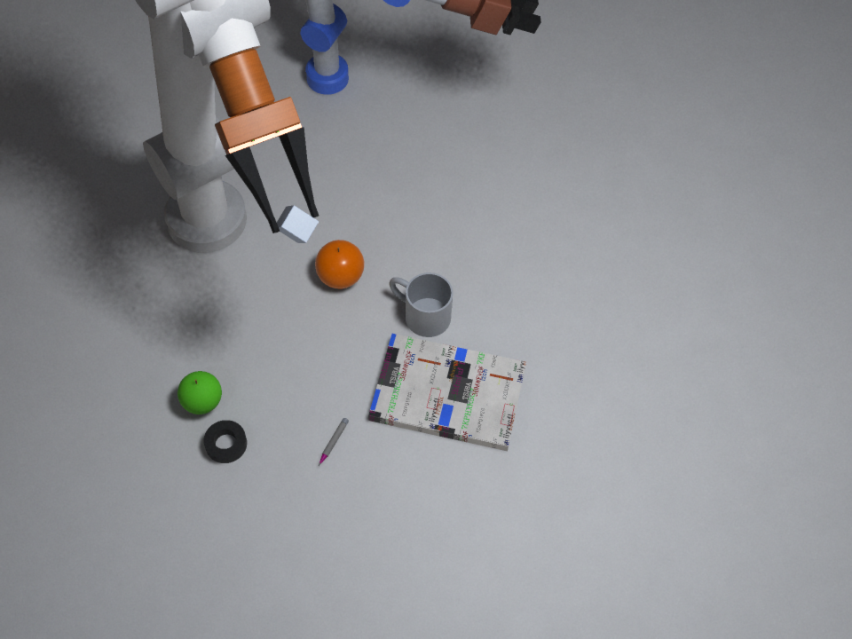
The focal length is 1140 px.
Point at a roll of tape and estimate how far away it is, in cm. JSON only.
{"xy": [229, 452], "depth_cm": 167.8}
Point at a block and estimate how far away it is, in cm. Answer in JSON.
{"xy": [296, 224], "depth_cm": 145.6}
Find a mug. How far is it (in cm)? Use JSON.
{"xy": [426, 303], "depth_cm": 183.5}
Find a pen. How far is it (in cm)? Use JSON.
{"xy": [334, 439], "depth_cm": 170.2}
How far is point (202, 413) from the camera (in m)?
1.70
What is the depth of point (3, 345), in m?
1.78
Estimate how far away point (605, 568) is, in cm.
162.1
